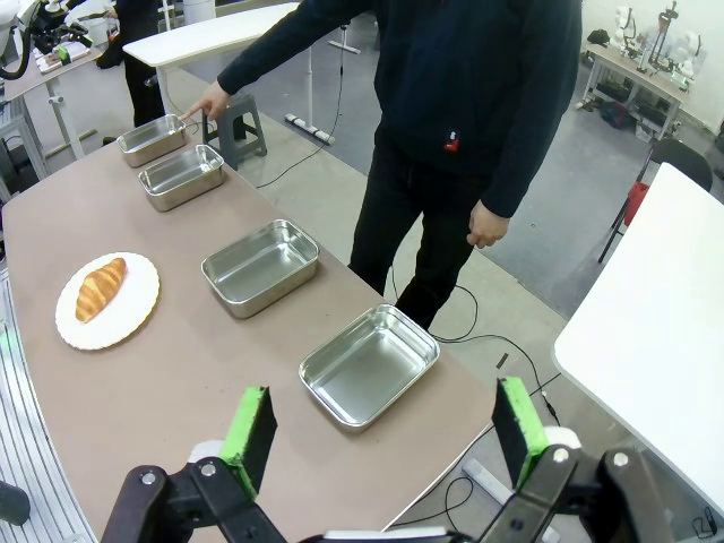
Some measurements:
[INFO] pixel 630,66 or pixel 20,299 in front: Pixel 20,299
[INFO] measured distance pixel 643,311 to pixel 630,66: 3.6 meters
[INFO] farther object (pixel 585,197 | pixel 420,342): Pixel 585,197
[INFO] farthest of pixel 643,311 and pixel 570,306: Pixel 570,306
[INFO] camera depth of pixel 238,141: 2.4 meters
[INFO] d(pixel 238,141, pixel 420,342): 2.2 meters
